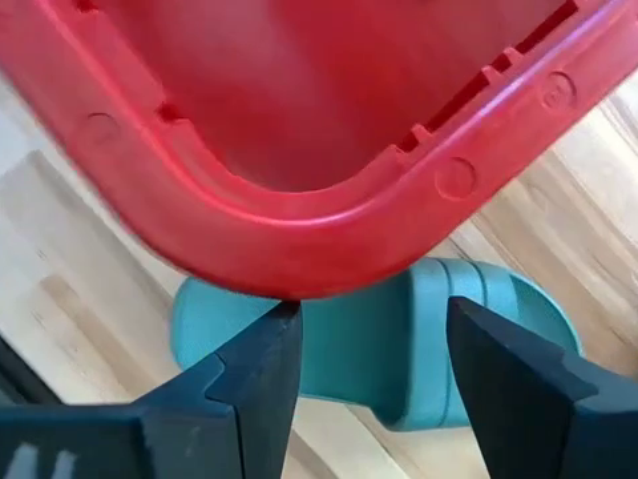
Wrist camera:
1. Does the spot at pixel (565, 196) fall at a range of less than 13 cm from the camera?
no
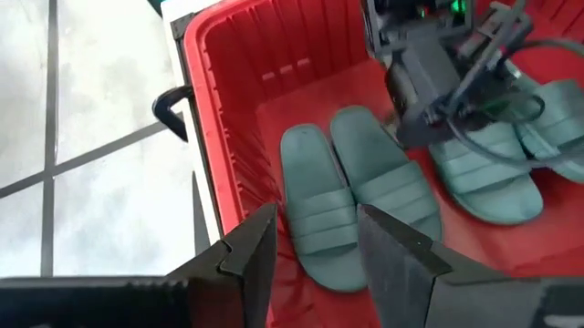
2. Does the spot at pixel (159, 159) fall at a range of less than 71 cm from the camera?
no
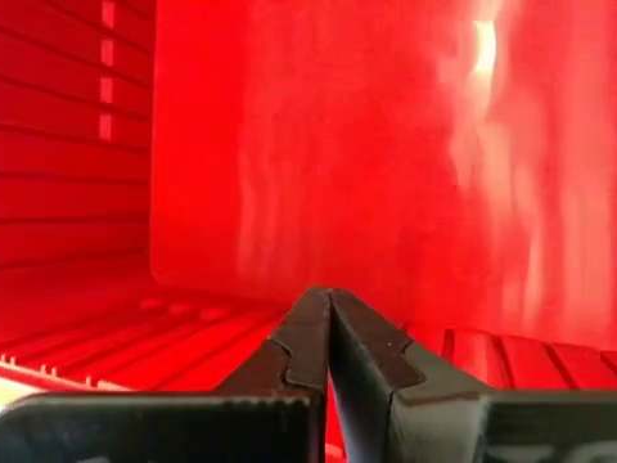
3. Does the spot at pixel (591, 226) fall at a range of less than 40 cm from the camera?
yes
